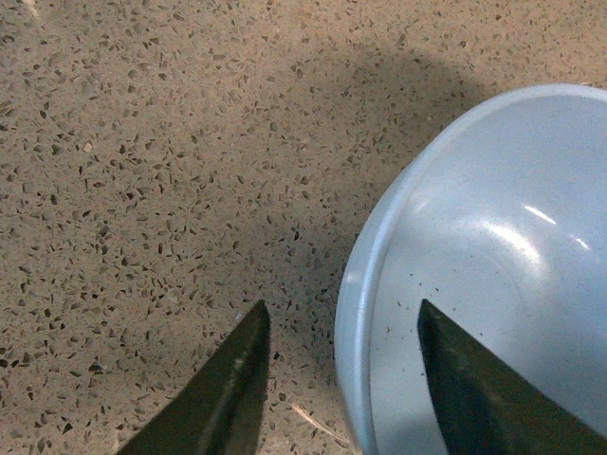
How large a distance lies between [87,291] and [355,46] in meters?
0.129

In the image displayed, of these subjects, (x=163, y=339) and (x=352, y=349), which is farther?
(x=163, y=339)

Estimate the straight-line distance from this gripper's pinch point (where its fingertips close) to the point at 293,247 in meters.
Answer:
0.035

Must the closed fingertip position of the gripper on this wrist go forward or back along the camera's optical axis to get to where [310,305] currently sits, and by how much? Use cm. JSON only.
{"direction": "forward", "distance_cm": 2.8}

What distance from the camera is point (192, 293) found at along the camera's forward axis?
0.118 meters

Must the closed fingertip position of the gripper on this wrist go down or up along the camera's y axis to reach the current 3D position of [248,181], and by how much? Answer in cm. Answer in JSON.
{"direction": "up", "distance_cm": 3.9}

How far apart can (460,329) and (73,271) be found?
0.348 feet

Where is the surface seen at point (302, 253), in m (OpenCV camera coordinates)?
(0.000, 0.007, 0.131)

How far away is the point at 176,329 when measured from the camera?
0.116 m

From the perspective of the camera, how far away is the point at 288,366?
0.124 m

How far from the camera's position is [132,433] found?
0.108 m

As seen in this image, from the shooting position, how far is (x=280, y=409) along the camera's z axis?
0.399ft

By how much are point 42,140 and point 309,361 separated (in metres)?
0.108

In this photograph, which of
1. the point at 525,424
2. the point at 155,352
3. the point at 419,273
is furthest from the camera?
the point at 419,273

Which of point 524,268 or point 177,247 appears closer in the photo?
point 177,247

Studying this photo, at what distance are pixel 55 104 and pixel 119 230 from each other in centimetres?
4.3

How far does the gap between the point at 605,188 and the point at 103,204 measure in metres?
0.164

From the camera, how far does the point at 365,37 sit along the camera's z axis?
0.151 m

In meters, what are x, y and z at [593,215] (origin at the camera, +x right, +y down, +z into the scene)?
(0.105, -0.006, 0.135)

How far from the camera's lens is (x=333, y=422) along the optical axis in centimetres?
12.6

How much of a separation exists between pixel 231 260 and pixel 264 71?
69mm

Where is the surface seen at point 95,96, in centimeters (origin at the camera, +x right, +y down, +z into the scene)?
(-6.5, -4.3, 11.8)

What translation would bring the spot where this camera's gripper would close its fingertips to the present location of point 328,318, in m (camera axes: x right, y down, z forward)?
(0.000, 0.008, 0.029)

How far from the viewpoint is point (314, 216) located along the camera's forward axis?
13.4cm

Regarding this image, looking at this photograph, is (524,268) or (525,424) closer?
(525,424)

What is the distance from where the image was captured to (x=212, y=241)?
0.123 metres

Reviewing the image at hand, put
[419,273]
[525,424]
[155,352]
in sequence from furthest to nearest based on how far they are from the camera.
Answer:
1. [419,273]
2. [155,352]
3. [525,424]
